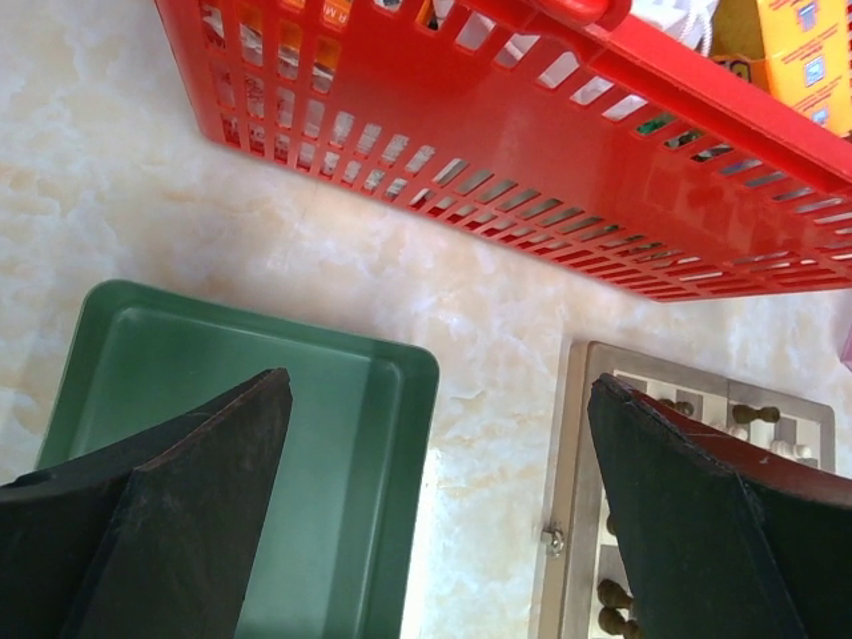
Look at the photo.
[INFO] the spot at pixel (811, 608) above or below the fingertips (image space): below
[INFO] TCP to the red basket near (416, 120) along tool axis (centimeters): 14
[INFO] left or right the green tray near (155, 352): left
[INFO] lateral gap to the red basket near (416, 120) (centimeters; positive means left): +1
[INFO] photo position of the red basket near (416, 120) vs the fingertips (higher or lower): higher
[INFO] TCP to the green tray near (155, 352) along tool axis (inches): 4
